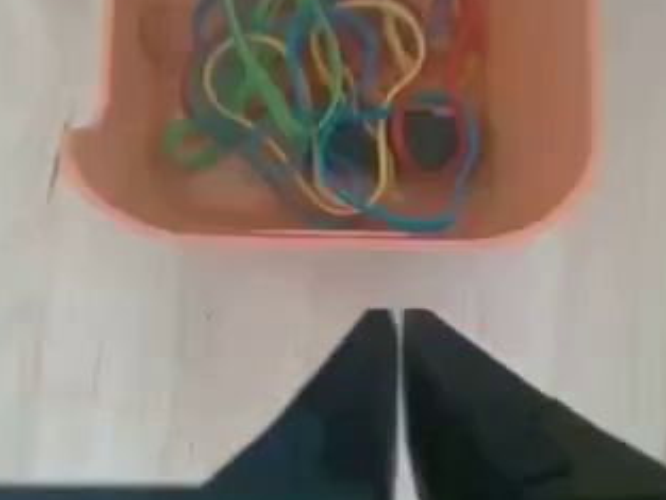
sensor-to-spot at pixel column 479, row 124 distance: 259 mm
sensor-to-spot at pixel column 69, row 322 distance: 250 mm
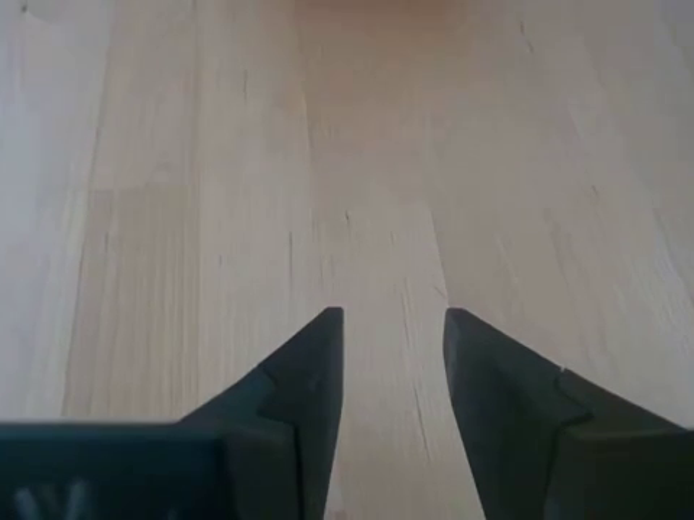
sensor-to-spot at pixel column 528, row 361 distance: 78 mm
sensor-to-spot at pixel column 313, row 490 distance: 71 mm
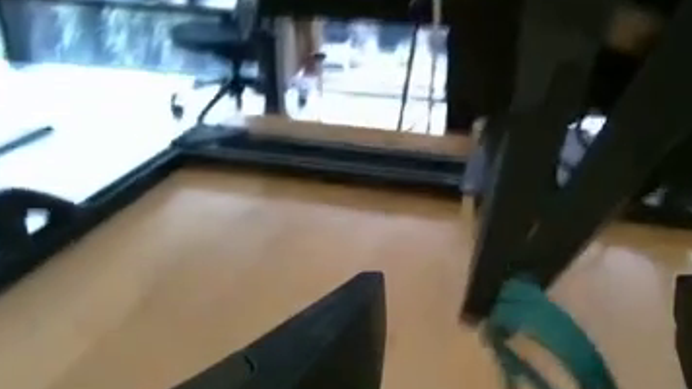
sensor-to-spot at pixel column 177, row 296 distance: 488 mm
sensor-to-spot at pixel column 669, row 220 distance: 553 mm
